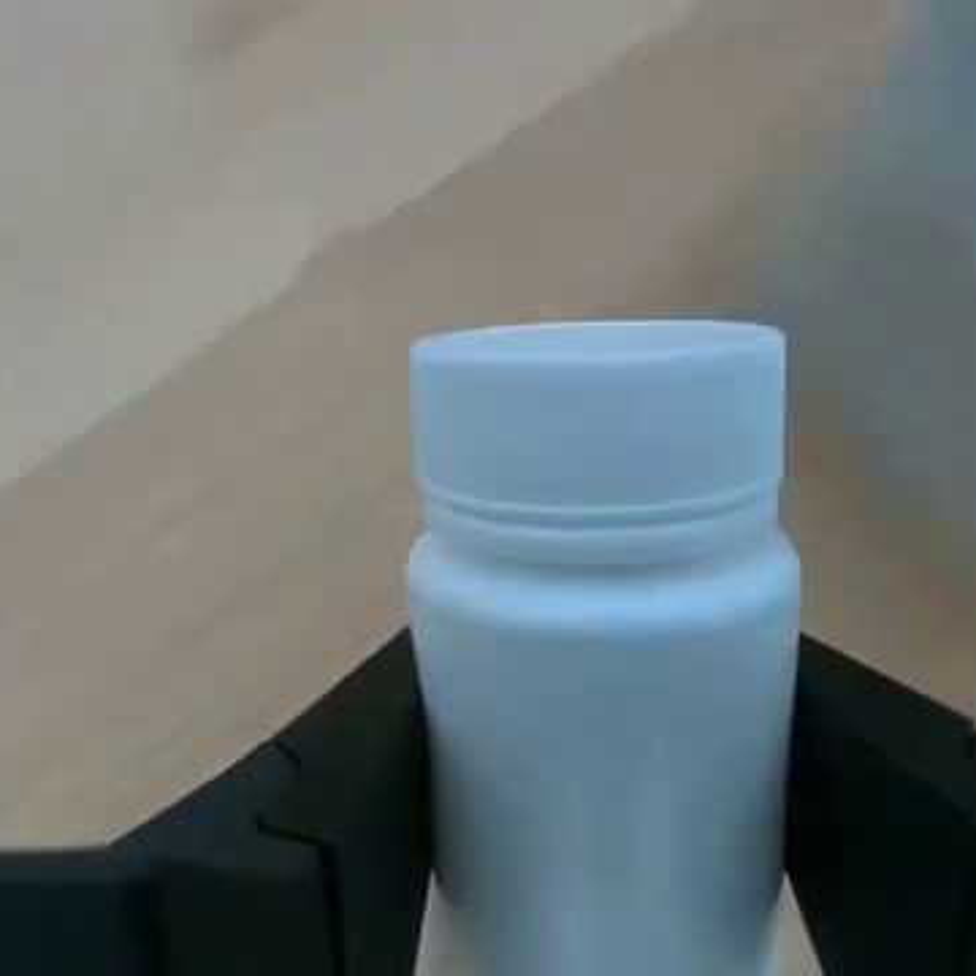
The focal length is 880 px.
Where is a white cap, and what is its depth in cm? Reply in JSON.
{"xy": [589, 421], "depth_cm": 7.3}
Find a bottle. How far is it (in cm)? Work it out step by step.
Pixel: (600, 578)
Opposite edges: (418, 649), (795, 649)
Apparent span = 795 − 418 = 377 px
Actual span ≈ 3.5 cm
Distance from the camera = focal length × actual span / apparent span = 880 × 3.5 / 377 = 8.2 cm
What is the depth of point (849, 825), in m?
0.077
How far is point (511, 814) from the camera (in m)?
0.081
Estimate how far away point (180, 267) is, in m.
0.179
